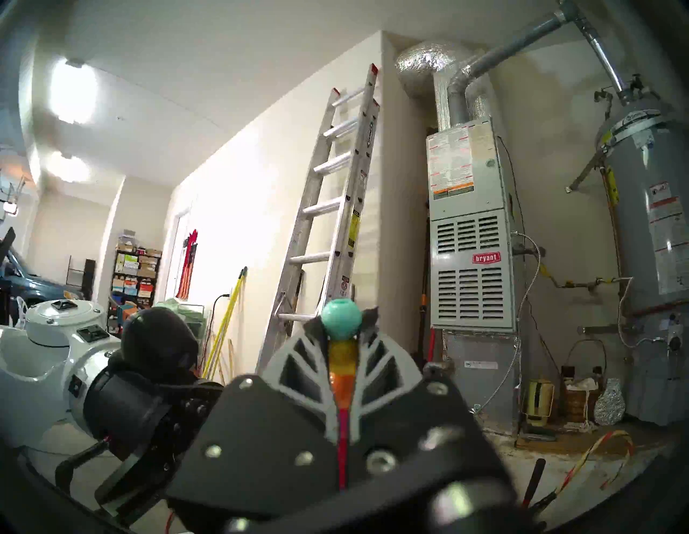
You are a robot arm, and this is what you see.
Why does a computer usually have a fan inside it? The fan moves air to keep the computer's parts from overheating.
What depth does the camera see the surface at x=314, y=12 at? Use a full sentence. In camera coordinates, the surface at x=314, y=12 has a depth of 1.64 meters.
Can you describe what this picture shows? A robot gripper holds a colorful stick with a teal ball at its tip in a garage with a ladder, a furnace and a water heater.
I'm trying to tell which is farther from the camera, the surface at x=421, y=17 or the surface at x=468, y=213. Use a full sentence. Of the surface at x=421, y=17 and the surface at x=468, y=213, the more remote from the camera is the surface at x=421, y=17.
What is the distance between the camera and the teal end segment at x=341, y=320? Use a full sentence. In this image, the depth of the teal end segment at x=341, y=320 is roughly 0.10 meters.
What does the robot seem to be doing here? Holding a colorful stick-like object
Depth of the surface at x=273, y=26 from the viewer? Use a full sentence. The image puts the surface at x=273, y=26 at a depth of 1.74 meters.
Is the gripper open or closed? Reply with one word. Closed
